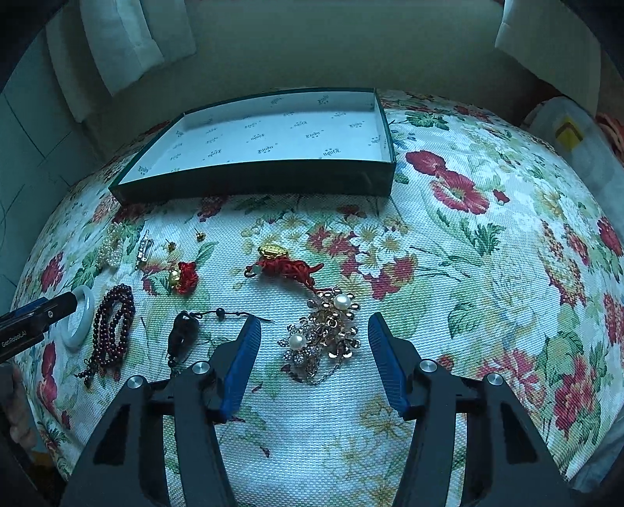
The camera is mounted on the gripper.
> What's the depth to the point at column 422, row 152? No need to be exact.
About 9 in
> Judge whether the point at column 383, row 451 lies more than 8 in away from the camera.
No
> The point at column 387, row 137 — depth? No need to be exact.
About 8 in
